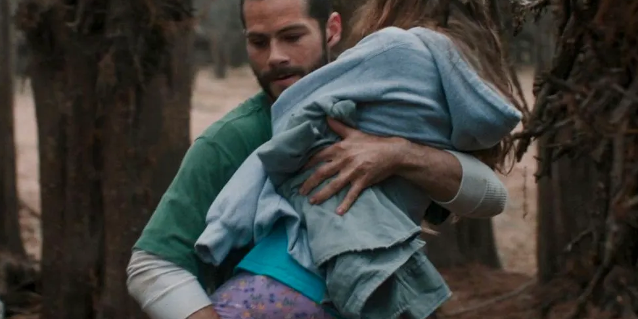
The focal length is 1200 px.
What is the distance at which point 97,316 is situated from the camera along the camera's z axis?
6365 mm

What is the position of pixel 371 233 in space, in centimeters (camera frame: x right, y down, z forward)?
(11, 15, 249)

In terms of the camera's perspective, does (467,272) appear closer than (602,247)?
No

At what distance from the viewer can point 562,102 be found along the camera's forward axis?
270 cm

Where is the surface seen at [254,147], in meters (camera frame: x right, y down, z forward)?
(-0.15, -0.03, 2.81)

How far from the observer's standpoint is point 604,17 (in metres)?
2.55

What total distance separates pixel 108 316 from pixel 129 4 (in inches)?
64.4

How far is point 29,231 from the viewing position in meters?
13.0

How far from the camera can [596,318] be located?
754 centimetres

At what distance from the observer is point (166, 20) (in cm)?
618

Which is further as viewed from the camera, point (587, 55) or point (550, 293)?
point (550, 293)

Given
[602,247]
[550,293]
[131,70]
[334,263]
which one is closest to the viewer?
[334,263]

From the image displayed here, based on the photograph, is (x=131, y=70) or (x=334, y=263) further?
(x=131, y=70)

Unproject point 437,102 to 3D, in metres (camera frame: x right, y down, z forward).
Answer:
(0.26, -0.12, 2.64)

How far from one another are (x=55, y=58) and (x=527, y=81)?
61.9 ft

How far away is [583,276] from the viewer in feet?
25.3

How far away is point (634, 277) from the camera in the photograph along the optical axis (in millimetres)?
7770

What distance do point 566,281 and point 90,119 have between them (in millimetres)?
3398

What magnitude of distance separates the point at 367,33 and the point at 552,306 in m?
5.04

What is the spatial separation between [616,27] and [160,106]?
4472mm

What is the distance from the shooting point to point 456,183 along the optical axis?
2669mm

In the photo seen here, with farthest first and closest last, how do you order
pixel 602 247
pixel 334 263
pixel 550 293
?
1. pixel 550 293
2. pixel 602 247
3. pixel 334 263

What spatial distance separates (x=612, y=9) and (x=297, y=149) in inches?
28.6
